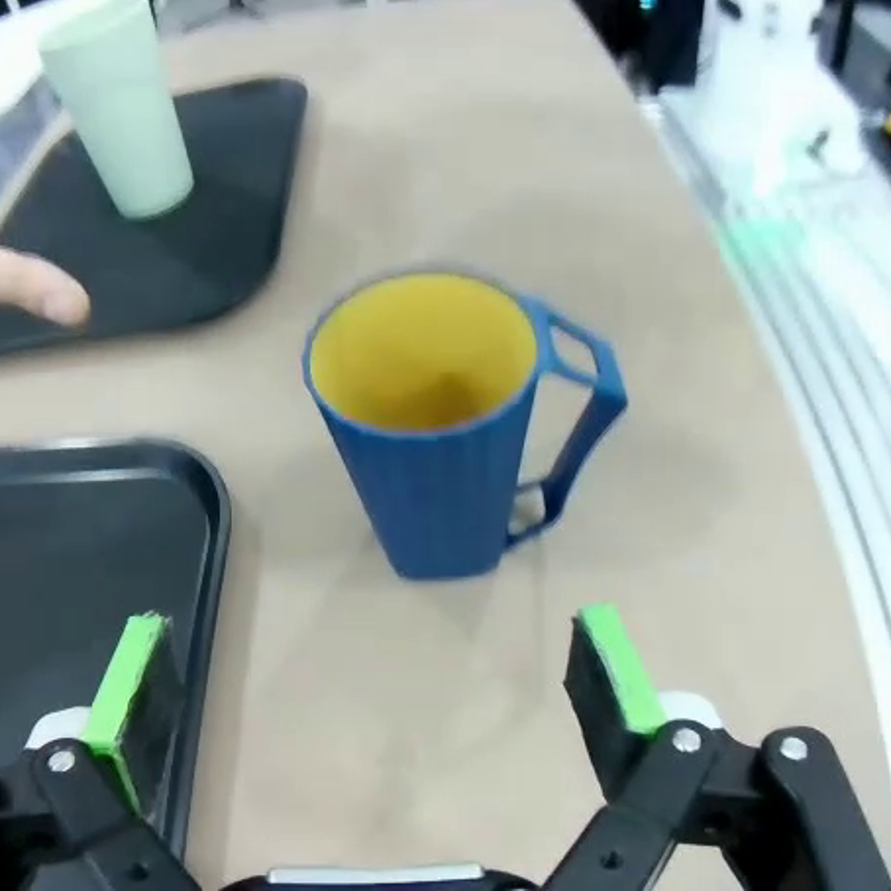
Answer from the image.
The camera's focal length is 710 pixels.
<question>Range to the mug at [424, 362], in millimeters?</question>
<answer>276</answer>
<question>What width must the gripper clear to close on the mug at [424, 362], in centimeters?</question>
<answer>10.2</answer>
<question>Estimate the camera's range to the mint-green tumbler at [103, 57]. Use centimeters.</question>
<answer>40.8</answer>
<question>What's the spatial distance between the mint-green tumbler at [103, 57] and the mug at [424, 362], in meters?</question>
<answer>0.328</answer>
